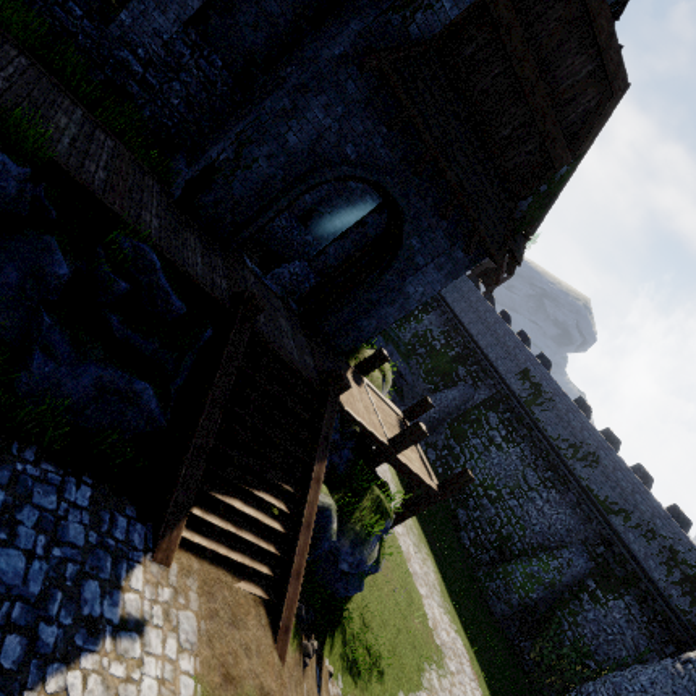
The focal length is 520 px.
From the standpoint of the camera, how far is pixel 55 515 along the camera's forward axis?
612 centimetres

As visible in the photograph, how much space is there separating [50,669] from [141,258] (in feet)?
17.5

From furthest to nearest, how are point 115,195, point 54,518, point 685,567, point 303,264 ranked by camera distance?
point 685,567 > point 303,264 > point 115,195 > point 54,518

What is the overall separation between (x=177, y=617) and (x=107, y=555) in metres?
1.35

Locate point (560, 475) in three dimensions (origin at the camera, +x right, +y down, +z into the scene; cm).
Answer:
(1251, 754, 3248)

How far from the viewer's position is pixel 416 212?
40.8 feet

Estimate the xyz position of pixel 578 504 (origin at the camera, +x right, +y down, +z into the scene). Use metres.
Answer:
(12.96, 8.87, 31.16)

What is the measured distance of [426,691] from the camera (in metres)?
16.4

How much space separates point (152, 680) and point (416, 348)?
39655mm

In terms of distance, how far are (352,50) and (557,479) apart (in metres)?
29.3

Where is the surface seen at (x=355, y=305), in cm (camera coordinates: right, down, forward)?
(14, -111, 1335)

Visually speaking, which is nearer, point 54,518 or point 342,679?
point 54,518

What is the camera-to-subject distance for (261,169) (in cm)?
1067

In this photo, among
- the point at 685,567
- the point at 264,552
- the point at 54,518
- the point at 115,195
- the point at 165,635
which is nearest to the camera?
the point at 54,518

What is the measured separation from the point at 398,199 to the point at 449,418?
96.0 ft

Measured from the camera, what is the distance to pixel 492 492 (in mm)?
34315

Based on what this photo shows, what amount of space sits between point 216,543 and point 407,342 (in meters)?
38.2

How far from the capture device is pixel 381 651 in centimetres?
1545

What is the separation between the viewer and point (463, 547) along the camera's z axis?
3335 cm

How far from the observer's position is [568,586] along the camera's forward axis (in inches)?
1149

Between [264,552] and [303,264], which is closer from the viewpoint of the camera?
[264,552]

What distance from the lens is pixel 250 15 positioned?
11469 mm
